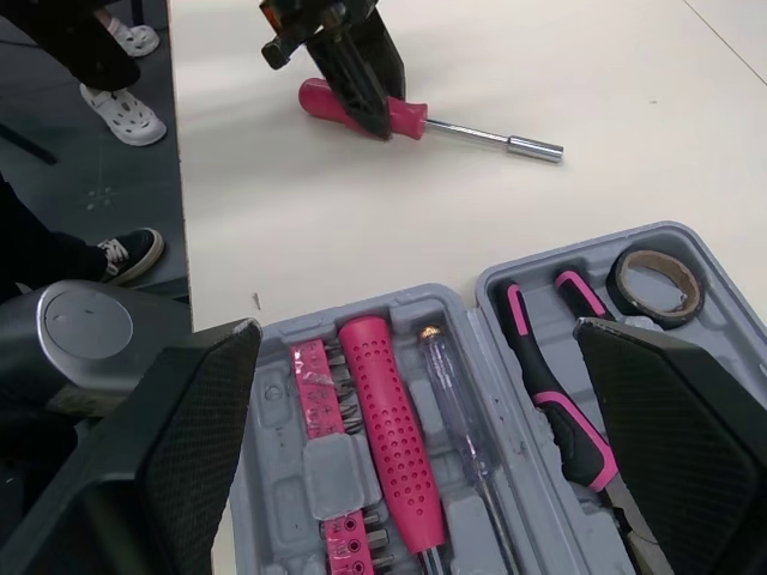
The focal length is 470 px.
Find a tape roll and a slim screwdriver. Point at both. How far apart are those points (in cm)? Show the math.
Tape roll: at (635, 258), depth ~ 23.6 cm
Slim screwdriver: at (318, 101), depth ~ 30.8 cm
Difference across the image ~ 20.3 cm
Depth difference = 30.8 - 23.6 = 7.2 cm
Total distance = sqrt(difference across the image**2 + depth difference**2) = sqrt(20.3**2 + 7.2**2) = 21.5 cm
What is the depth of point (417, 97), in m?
0.318
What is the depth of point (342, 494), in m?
0.191
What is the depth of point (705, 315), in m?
0.225
